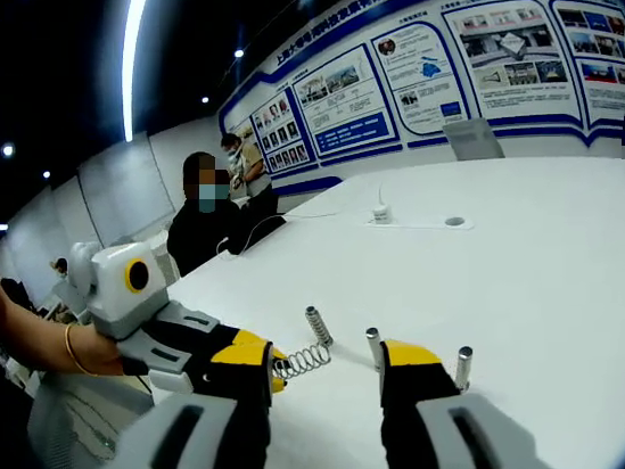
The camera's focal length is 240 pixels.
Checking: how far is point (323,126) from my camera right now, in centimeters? Depth: 271.4 centimeters.
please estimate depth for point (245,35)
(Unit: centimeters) Close to 235.6 centimeters.
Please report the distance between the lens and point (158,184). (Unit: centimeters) 381.5 centimeters from the camera.
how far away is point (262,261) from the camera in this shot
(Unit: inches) Maybe 23.9 inches.
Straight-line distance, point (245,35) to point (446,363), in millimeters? It comes to 3755 millimeters.
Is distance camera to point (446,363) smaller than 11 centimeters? No
